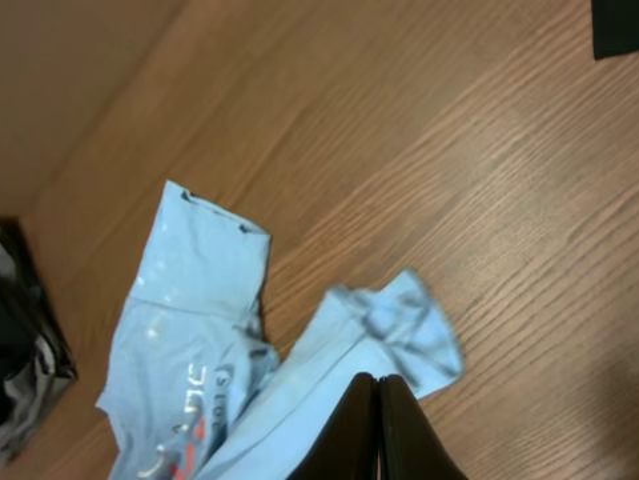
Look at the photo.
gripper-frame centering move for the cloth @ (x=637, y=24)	Right 21.3 centimeters, up 8.5 centimeters
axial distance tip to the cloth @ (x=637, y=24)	32.4 centimeters
